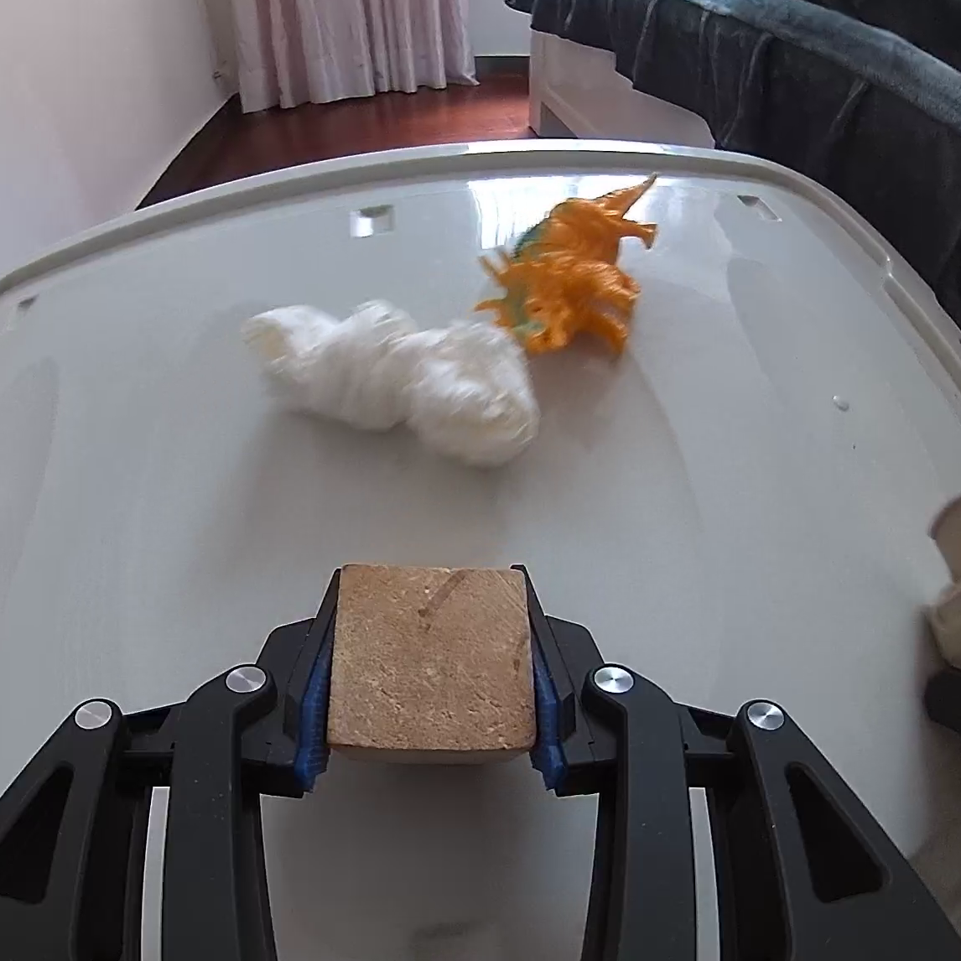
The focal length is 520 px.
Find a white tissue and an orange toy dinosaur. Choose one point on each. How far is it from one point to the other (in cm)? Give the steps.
White tissue: at (370, 371), depth: about 15.0 cm
Orange toy dinosaur: at (561, 281), depth: about 15.9 cm
Difference across the image: about 6.9 cm
Depth difference = 15.9 - 15.0 = 0.9 cm
Total distance = sqrt(difference across the image^2 + depth difference^2) = sqrt(6.9^2 + 0.9^2) = 7.0 cm
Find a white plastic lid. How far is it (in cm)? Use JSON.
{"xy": [95, 508], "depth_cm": 15.2}
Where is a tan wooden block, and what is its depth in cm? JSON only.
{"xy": [430, 659], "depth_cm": 8.0}
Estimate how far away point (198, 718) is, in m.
0.063
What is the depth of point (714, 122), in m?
0.389
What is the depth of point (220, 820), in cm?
4.6
